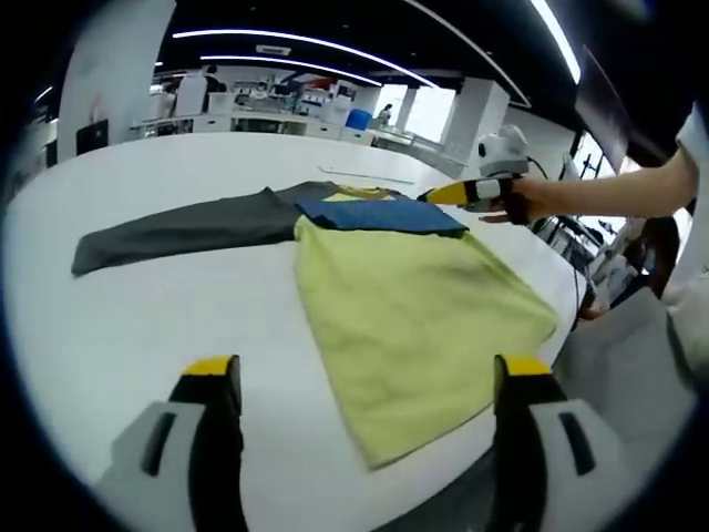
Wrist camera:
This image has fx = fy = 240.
Prompt: Along the viewing direction, how far away is the point at (462, 154)? In cm, please. Format: JSON
Response: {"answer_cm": 396}

Prompt: Distance of the point at (524, 184) from the lens? In cm, please. Format: JSON
Response: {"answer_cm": 27}

Prompt: Need depth of the point at (265, 417) from the camera. In cm, please. Format: JSON
Response: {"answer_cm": 11}

Prompt: What distance is the point at (485, 396) from the camera at? In cm, please. Format: JSON
Response: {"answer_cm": 15}

Prompt: How far is the point at (443, 331) from where the picture was taken? In cm, please. Format: JSON
Response: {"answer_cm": 21}

